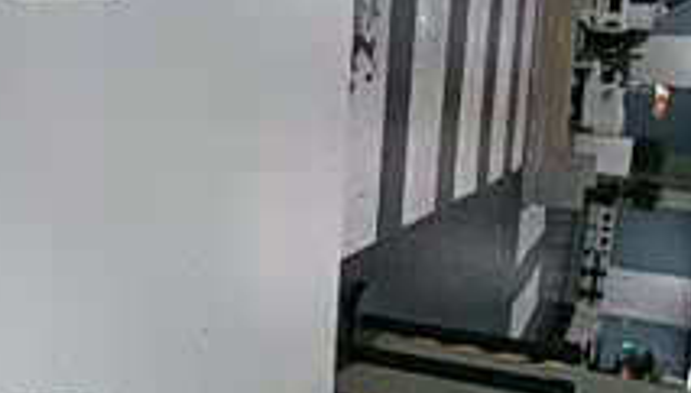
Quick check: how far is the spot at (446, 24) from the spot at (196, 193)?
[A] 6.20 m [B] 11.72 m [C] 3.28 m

C

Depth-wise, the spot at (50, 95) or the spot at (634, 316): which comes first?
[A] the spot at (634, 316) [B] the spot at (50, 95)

B

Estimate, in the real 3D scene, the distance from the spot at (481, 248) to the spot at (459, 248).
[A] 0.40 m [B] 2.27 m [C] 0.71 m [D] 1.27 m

C

